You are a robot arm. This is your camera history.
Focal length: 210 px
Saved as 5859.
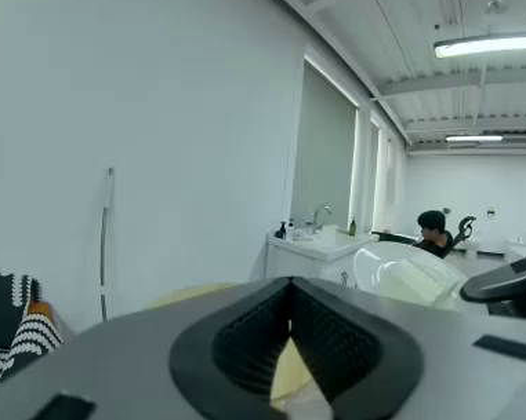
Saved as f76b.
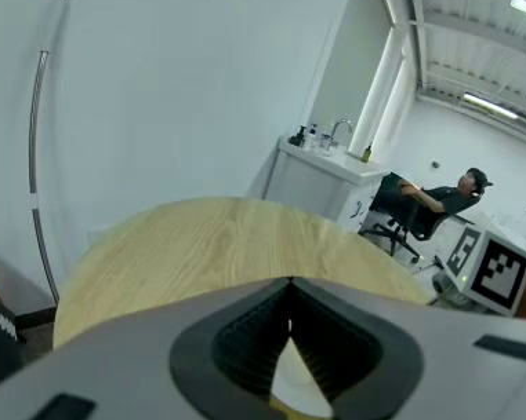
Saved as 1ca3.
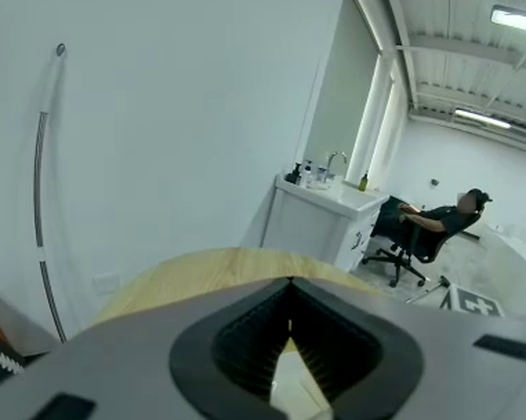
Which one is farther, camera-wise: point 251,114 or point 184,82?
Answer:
point 251,114
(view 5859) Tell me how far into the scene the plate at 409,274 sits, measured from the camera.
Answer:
0.18 meters
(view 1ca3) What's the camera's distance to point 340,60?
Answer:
1.34 meters
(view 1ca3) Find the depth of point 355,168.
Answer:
2.48 meters
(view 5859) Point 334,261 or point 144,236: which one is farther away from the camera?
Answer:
point 334,261
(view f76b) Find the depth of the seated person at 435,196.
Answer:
1.54 meters
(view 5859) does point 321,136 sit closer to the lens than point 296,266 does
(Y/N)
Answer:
N
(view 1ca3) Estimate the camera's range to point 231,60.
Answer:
0.67 meters
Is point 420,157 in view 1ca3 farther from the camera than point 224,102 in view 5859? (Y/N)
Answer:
Y
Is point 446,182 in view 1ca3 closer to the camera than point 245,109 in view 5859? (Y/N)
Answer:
N
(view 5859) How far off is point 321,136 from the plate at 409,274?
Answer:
2.06 meters
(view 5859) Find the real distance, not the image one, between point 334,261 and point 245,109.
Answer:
1.14 meters
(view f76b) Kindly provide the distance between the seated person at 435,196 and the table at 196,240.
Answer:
2.06 meters
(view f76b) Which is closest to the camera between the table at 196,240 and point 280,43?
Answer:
the table at 196,240
